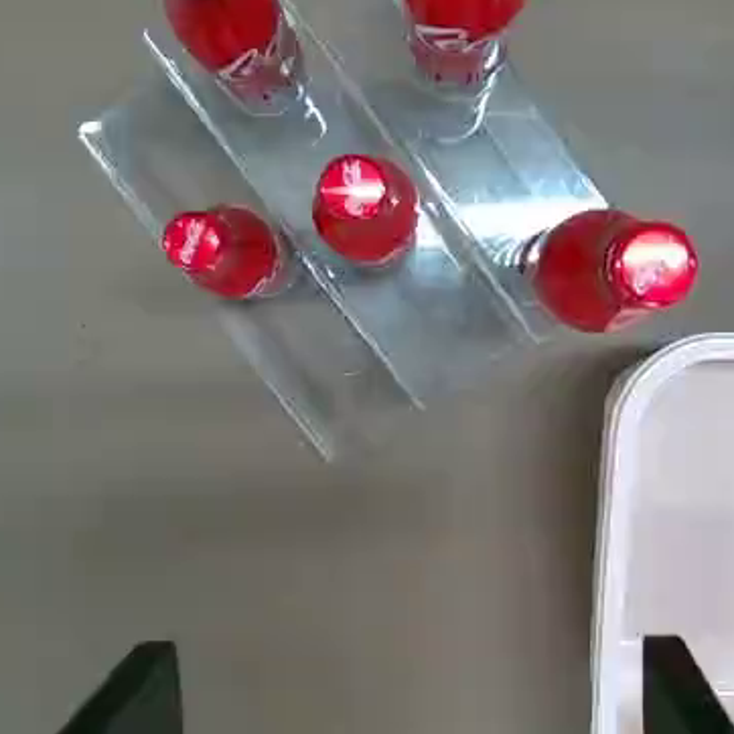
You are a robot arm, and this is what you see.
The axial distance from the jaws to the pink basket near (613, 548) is 29.0 centimeters.
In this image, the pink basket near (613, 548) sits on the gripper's right.
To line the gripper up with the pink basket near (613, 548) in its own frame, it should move 9.5 centimeters to the right and 8.4 centimeters down.
